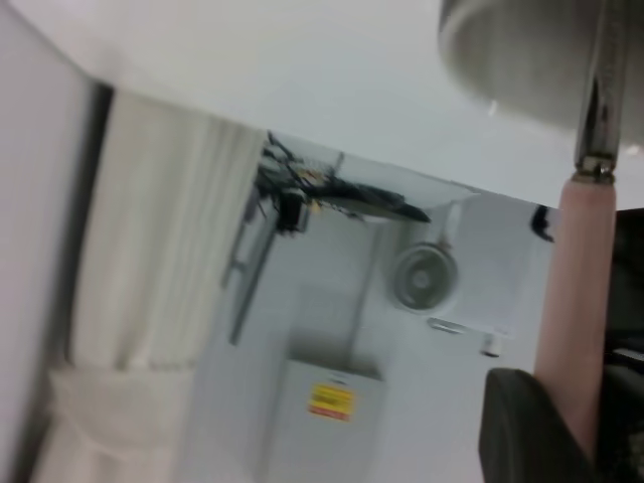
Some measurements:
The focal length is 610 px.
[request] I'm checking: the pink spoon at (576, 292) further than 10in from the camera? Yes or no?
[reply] No
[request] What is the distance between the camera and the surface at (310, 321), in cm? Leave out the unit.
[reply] 315.4
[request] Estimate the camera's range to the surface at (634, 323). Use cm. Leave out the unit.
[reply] 248.2
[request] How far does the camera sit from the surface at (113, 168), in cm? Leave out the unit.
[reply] 72.2
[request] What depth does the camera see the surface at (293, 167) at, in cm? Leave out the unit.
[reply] 153.4
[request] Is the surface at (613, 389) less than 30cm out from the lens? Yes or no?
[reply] Yes
